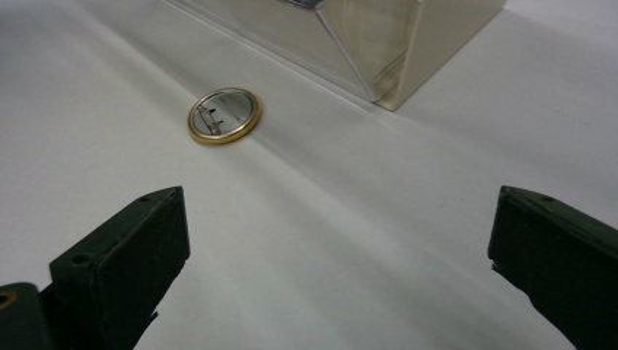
Using depth, how far is pixel (x=407, y=269) from pixel (x=449, y=299) (inches)? Answer: roughly 0.7 inches
For this image, is the camera closer to pixel (x=494, y=159) or not, when compared with pixel (x=506, y=333)? Answer: No
Range to pixel (x=407, y=269) (inches)? Answer: It's about 4.9 inches away.
Tell me whether pixel (x=449, y=299) is closer to the camera than pixel (x=423, y=155). Answer: Yes
Tell me whether pixel (x=241, y=32) is closer to the camera than pixel (x=395, y=115). Answer: No
